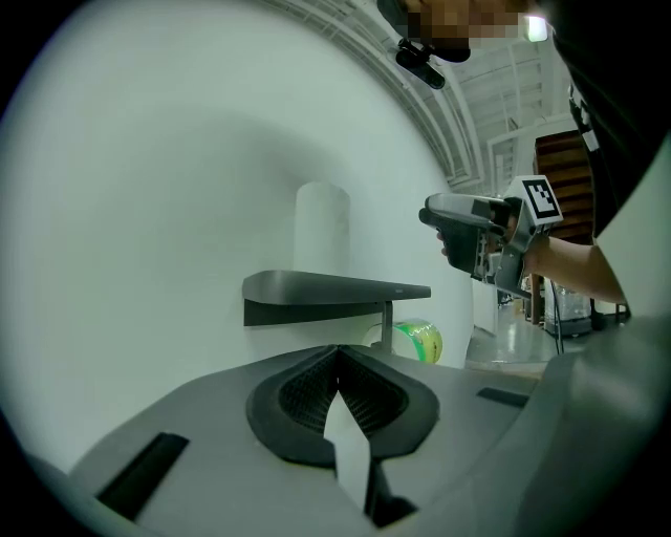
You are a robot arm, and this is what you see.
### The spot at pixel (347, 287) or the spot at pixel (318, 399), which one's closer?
the spot at pixel (318, 399)

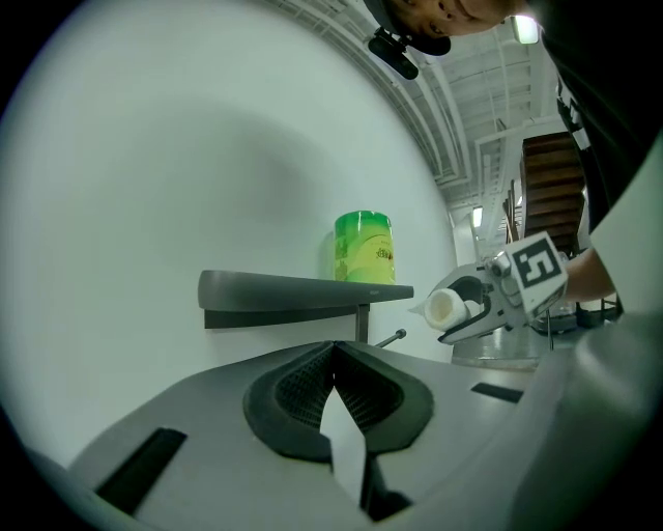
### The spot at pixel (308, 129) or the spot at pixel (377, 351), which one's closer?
the spot at pixel (377, 351)

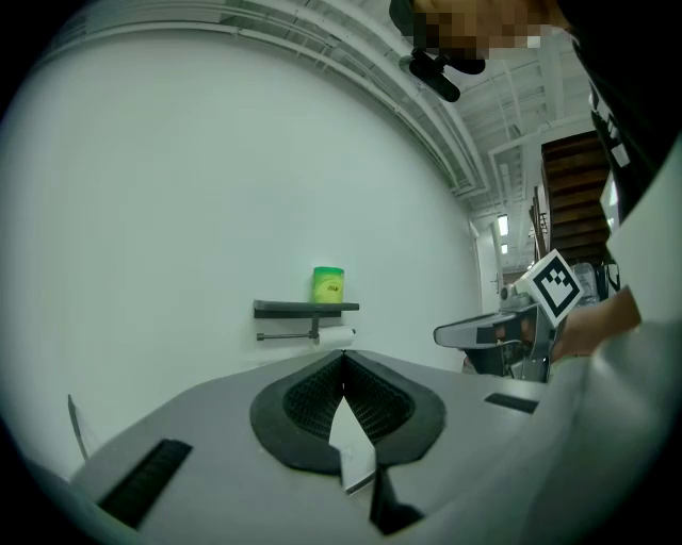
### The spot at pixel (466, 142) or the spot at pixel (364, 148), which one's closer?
the spot at pixel (364, 148)

